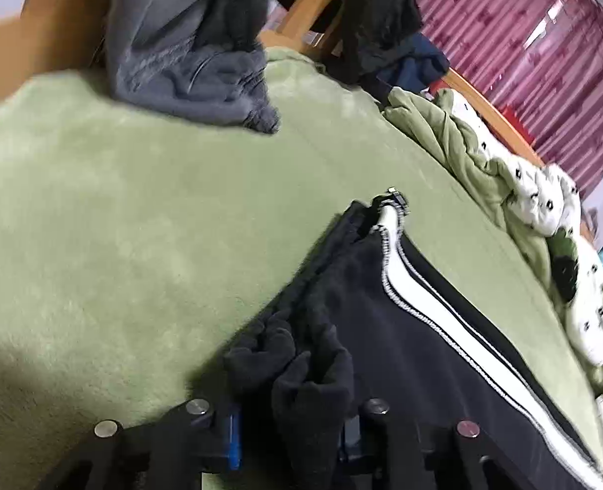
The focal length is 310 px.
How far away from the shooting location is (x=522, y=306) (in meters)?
0.42

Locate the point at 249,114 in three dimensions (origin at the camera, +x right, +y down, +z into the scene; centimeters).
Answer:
(-4.5, -11.7, 25.1)

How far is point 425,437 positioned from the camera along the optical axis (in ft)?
0.21

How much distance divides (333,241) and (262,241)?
5.0 cm

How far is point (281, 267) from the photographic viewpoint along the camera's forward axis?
0.17 meters

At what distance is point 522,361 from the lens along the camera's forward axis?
0.813 feet

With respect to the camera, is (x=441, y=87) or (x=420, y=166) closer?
(x=420, y=166)

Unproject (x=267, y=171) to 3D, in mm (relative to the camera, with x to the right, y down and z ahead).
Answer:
(-25, -56, 228)

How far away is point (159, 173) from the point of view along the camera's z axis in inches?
6.11

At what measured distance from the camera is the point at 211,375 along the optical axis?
4.01 inches

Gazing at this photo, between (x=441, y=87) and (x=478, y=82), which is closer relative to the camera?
(x=441, y=87)

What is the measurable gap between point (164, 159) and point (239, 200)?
0.05 m

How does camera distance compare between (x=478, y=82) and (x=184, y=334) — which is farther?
(x=478, y=82)

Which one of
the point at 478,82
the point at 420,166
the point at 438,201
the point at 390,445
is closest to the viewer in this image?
the point at 390,445

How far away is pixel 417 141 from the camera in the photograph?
718 millimetres

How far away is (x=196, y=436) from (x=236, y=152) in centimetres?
19.9

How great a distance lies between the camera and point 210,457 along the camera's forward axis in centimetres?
6.0

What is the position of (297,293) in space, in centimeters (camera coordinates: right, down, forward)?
(-0.2, 2.4, 14.9)

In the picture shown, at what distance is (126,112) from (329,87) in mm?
522

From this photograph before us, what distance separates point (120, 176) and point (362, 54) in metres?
0.70

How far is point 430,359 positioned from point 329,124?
1.090 feet

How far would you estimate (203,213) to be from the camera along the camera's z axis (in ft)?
0.52

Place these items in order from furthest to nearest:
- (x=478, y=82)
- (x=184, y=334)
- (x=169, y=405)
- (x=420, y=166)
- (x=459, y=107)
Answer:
(x=478, y=82), (x=459, y=107), (x=420, y=166), (x=184, y=334), (x=169, y=405)
